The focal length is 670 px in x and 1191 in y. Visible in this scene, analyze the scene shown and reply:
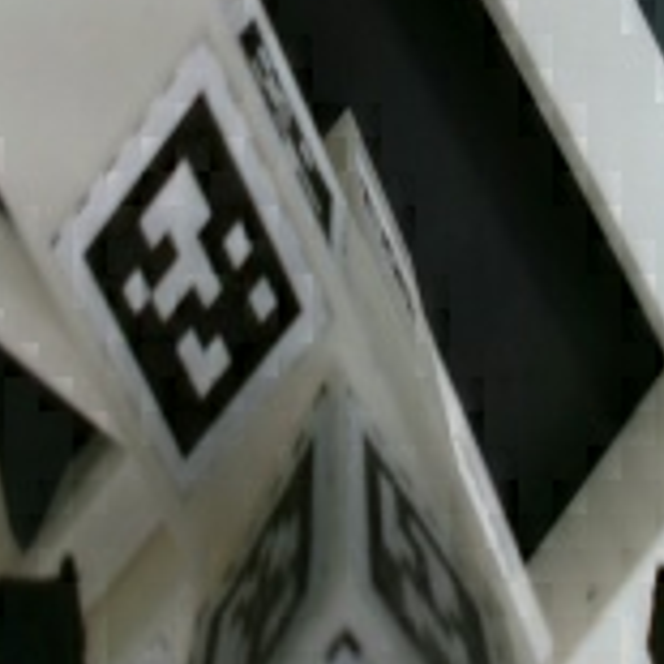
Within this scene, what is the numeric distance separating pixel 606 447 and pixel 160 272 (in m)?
0.15

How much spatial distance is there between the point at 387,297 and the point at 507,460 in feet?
0.33

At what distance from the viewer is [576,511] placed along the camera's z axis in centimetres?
19.7

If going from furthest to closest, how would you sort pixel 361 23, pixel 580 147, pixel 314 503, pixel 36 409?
pixel 36 409, pixel 361 23, pixel 580 147, pixel 314 503

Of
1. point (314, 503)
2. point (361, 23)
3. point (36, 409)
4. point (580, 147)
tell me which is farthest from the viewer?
point (36, 409)

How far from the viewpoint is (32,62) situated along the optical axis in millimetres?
76

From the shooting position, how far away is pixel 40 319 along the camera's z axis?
90 mm

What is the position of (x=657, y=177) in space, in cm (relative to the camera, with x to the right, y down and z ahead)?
(7.2, -1.9, 15.2)

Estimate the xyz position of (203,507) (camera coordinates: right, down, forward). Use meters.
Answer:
(-0.016, 0.012, 0.086)

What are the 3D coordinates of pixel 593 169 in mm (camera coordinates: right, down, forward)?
(58, -21, 152)

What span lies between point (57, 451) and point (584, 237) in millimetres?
153

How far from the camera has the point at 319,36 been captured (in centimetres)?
17.5

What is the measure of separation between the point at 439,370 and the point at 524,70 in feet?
0.17

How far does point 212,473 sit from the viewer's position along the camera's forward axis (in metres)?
0.09

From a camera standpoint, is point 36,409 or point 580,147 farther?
point 36,409

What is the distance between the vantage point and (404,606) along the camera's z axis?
6.3 centimetres

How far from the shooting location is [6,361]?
0.19m

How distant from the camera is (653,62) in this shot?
0.482 feet

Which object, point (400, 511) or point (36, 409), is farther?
point (36, 409)

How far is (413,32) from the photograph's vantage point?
175 millimetres

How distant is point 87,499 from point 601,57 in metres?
0.12

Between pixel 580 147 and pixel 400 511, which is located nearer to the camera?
pixel 400 511

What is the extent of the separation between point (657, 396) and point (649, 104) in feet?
0.19
